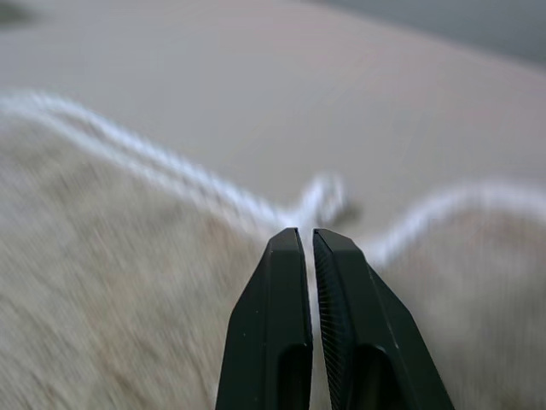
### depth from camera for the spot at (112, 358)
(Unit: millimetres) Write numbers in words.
One hundred three millimetres.

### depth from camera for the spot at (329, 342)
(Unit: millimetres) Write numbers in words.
Seventy-one millimetres.

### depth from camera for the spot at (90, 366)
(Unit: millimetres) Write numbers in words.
One hundred two millimetres.

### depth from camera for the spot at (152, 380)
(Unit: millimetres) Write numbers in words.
Ninety-eight millimetres.

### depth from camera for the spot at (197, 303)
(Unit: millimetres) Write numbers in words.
One hundred fourteen millimetres.

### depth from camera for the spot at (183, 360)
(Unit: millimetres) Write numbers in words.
One hundred one millimetres.

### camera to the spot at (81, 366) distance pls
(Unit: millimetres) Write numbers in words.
One hundred two millimetres.

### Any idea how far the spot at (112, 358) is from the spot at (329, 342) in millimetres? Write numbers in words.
Seventy-one millimetres.

